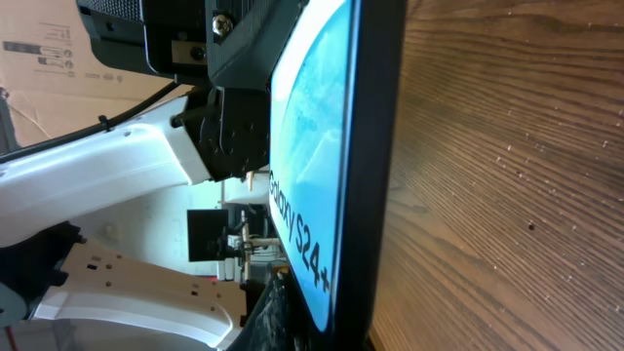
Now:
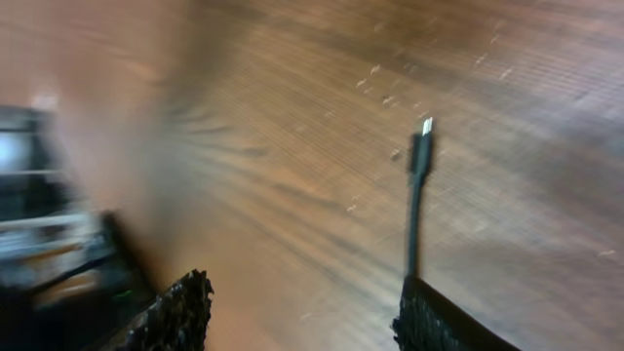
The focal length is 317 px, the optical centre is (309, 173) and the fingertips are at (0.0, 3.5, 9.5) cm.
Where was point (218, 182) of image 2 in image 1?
[396, 230]
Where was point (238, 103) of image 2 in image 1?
[410, 170]
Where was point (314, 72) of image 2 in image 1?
[462, 148]
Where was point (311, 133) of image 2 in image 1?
[462, 198]
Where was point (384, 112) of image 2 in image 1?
[520, 184]
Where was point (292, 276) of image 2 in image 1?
[451, 318]
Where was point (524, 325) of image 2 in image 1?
out of view
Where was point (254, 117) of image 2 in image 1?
[420, 181]
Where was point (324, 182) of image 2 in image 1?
[472, 241]
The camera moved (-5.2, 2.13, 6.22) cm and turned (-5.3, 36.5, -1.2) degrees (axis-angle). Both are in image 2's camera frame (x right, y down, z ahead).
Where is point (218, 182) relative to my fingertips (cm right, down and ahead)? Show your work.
In image 1: (396, 230)
Lens distortion: small
Corrected for the turn = (396, 230) rotated by (5.3, -36.5, 1.2) degrees = (185, 200)
Disparity in x = 185 - 218 = -33 px
Pixels from centre = 185 - 309 = -124 px
Depth = (focal length × move right - pixels from centre × move ahead) / disparity = (317 × (-5.2) - (-124) × 6.22) / (-33) = (-1648.4 - (-771.28)) / (-33) = -877.12 / (-33) = 26.6 cm
Right of the camera = (x - centre x) × depth / focal length = (218 - 309) × 26.6 / 317 = -7.6 cm
Down from the camera = (y - centre y) × depth / focal length = (182 - 173) × 26.6 / 317 = 0.8 cm
From the fingertips = (right, down, depth) - fingertips = (-7.6, 0.8, 26.6) - (0.0, 3.5, 9.5) = (-7.6, -2.7, 17.1) cm
Between the fingers? no
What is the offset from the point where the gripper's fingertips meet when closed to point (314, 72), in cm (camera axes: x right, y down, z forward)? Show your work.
In image 1: (462, 148)
Lens distortion: small
Corrected for the turn = (462, 148) rotated by (5.3, -36.5, 1.2) degrees = (250, 122)
Disparity in x = 250 - 314 = -64 px
Pixels from centre = 250 - 309 = -59 px
Depth = (focal length × move right - pixels from centre × move ahead) / disparity = (317 × (-5.2) - (-59) × 6.22) / (-64) = (-1648.4 - (-366.98)) / (-64) = -1281.42 / (-64) = 20.0 cm
Right of the camera = (x - centre x) × depth / focal length = (314 - 309) × 20.0 / 317 = 0.3 cm
Down from the camera = (y - centre y) × depth / focal length = (72 - 173) × 20.0 / 317 = -6.4 cm
From the fingertips = (right, down, depth) - fingertips = (0.3, -6.4, 20.0) - (0.0, 3.5, 9.5) = (0.3, -9.9, 10.5) cm
Between the fingers? no
